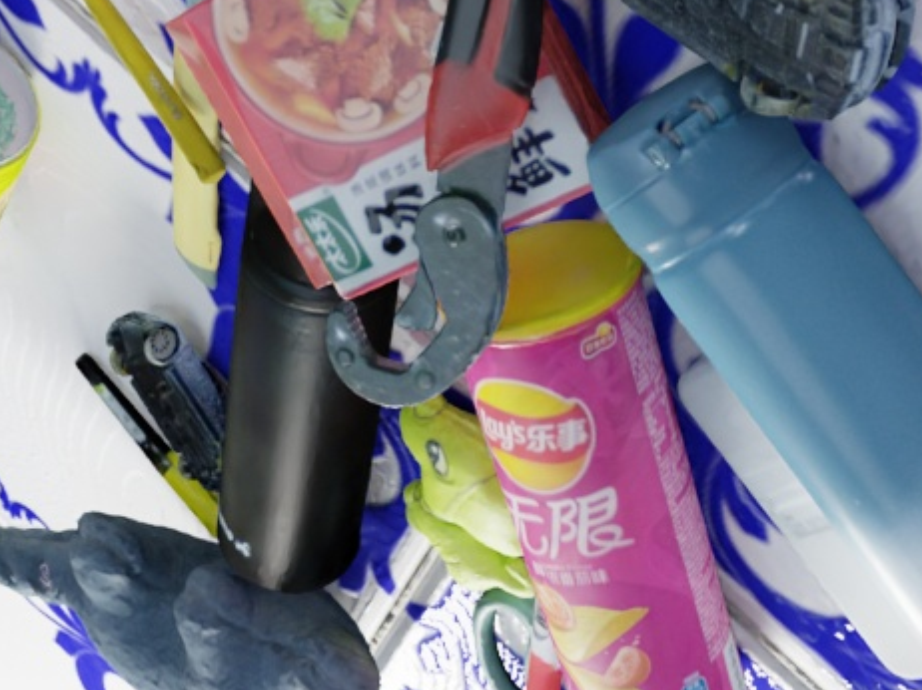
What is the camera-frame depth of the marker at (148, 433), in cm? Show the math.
Opposite edges: (78, 356), (218, 522)
Real size across the line of sight ≈ 11.5 cm
Size in the image = √((218 − 78)² + (522 − 356)²) = 217 px
Focal length ≈ 1830 px
Depth = focal length × real size / size in the image = 1830 × 11.5 / 217 = 97.0 cm
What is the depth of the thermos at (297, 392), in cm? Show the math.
Opposite edges: (273, 216), (234, 568)
Real size across the line of sight ≈ 15.0 cm
Size in the image = √((273 − 234)² + (568 − 216)²) = 354 px
Depth = focal length × real size / size in the image = 1830 × 15.0 / 354 = 77.5 cm
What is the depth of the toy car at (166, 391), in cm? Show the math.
Opposite edges: (111, 324), (219, 485)
Real size across the line of sight ≈ 9.5 cm
Size in the image = √((219 − 111)² + (485 − 324)²) = 194 px
Depth = focal length × real size / size in the image = 1830 × 9.5 / 194 = 89.6 cm
